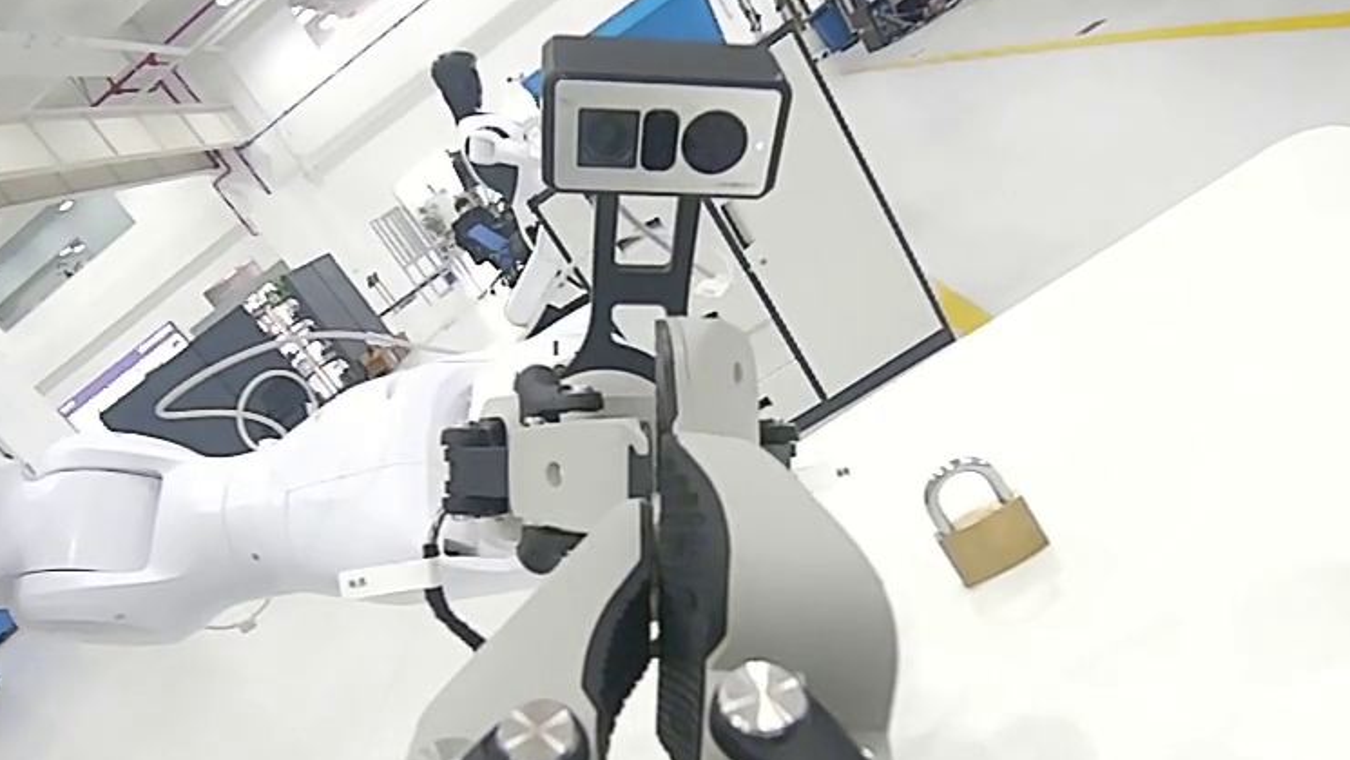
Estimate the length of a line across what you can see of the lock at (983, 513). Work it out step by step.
Actual size ≈ 4.3 cm
Edges: (937, 543), (1017, 493)
Size in pixels = sqrt((1017 - 937)^2 + (543 - 493)^2) = 94 px
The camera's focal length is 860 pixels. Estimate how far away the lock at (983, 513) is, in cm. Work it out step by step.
Distance = focal length * actual size / size in pixels = 860 * 4.3 / 94 = 39.3 cm
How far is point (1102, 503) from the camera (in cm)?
41.7
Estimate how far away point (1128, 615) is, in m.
0.36
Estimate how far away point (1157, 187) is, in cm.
225.0
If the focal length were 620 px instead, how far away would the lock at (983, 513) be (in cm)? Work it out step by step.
Distance = focal length * actual size / size in pixels = 620 * 4.3 / 94 = 28.4 cm
